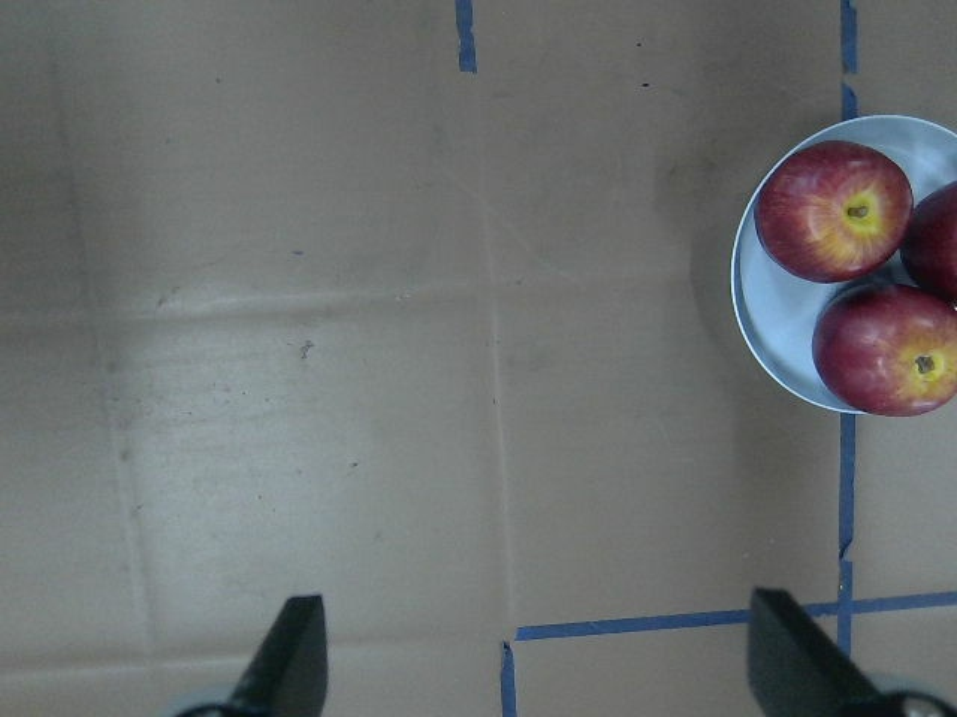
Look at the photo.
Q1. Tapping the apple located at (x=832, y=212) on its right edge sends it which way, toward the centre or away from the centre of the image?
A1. toward the centre

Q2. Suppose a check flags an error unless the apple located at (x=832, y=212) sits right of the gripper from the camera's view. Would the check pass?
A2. yes

